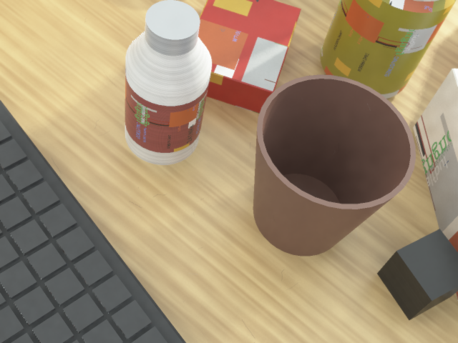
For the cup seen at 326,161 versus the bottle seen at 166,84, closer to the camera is the bottle.
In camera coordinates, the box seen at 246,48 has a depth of 46.0 cm.
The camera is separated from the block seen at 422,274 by 37.6 cm.
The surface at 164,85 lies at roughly 36.4 cm from the camera.
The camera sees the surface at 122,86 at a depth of 46.1 cm.
